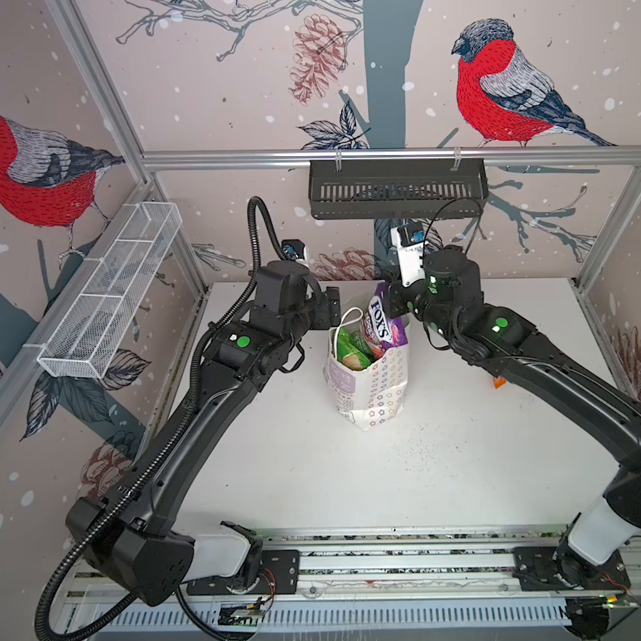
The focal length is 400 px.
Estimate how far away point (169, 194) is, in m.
1.023
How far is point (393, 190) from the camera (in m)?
1.059
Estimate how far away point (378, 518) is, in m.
0.806
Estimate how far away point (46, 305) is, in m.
0.704
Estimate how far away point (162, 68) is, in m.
0.822
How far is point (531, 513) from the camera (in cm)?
82.6
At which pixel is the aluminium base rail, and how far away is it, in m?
(438, 565), 0.761 m
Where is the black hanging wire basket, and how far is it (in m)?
(337, 192), 0.950 m
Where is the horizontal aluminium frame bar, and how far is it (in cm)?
(314, 158), 95.2 cm
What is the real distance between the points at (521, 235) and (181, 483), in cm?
103.7
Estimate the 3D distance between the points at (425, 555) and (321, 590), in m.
0.204
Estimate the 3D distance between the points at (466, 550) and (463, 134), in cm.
89.3
